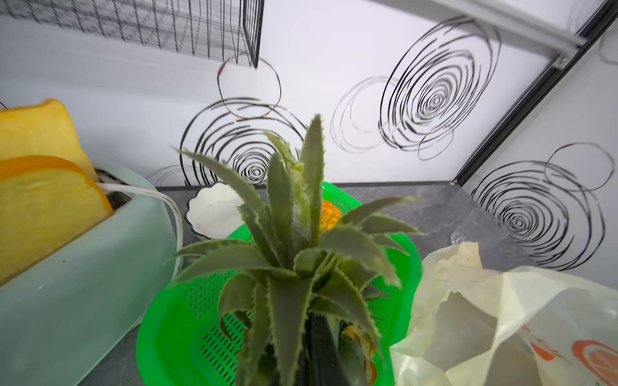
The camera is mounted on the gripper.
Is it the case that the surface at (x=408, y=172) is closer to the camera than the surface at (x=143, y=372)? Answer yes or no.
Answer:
No
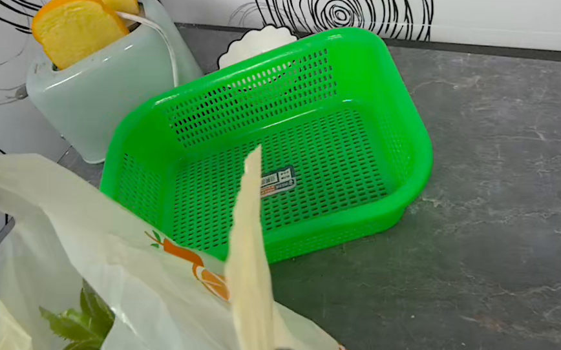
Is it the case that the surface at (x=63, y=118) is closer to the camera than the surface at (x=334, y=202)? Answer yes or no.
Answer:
No
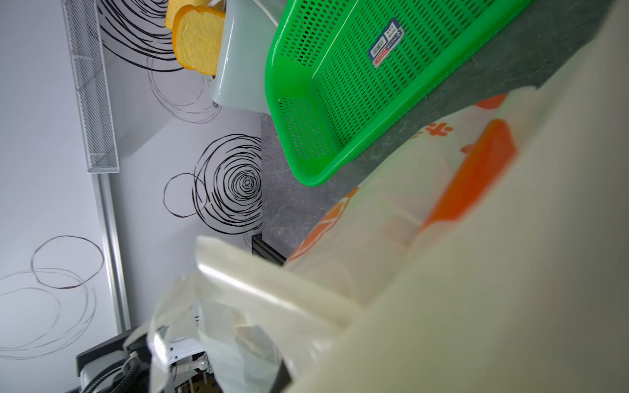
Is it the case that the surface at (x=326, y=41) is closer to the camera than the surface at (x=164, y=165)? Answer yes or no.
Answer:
Yes
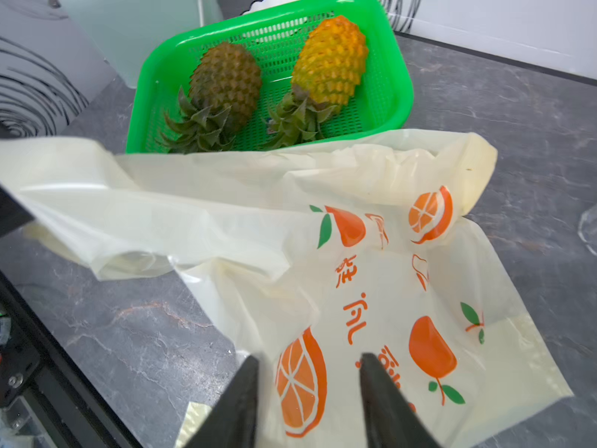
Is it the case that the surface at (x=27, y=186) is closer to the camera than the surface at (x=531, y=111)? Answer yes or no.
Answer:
Yes
